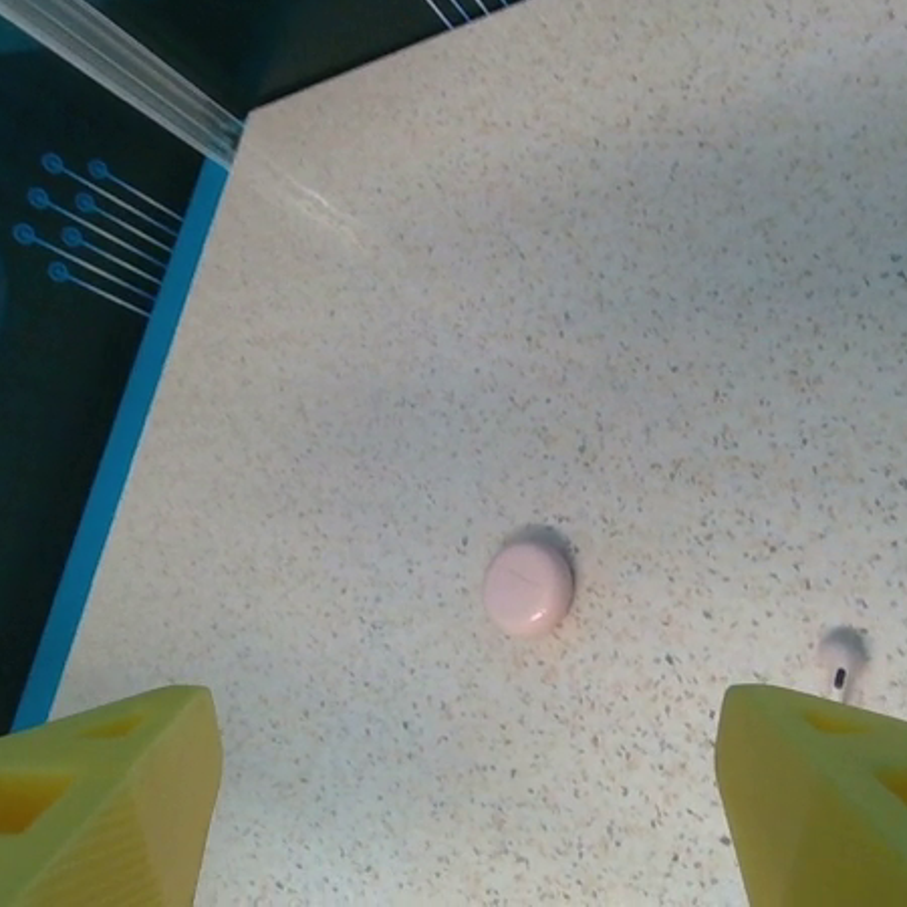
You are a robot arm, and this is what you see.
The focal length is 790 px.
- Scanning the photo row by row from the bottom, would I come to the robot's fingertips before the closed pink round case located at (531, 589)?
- Yes
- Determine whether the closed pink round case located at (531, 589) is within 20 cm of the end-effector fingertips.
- No
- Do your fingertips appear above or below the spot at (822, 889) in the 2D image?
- Above
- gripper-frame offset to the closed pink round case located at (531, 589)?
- Right by 3.5 cm / down by 16.9 cm / forward by 24.5 cm
